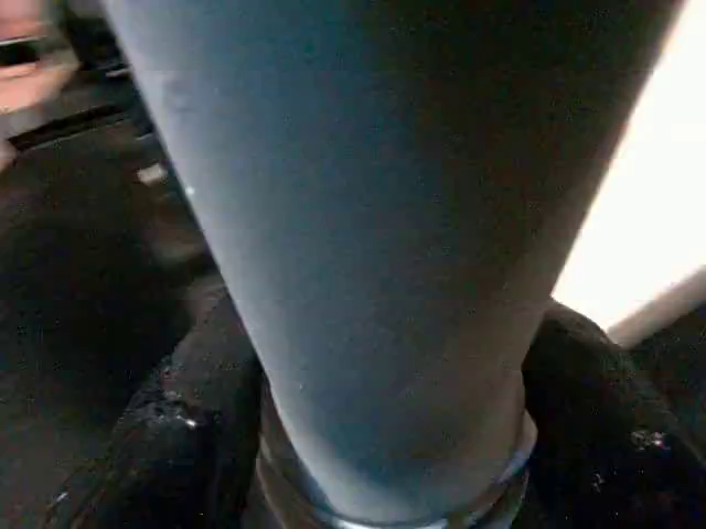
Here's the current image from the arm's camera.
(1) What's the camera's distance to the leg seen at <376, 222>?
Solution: 4 cm
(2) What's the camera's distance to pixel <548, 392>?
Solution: 7 cm
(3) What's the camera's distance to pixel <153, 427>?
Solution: 6 cm
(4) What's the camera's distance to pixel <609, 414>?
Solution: 7 cm
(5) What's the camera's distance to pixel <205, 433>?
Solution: 6 cm
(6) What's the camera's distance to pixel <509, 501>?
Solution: 8 cm
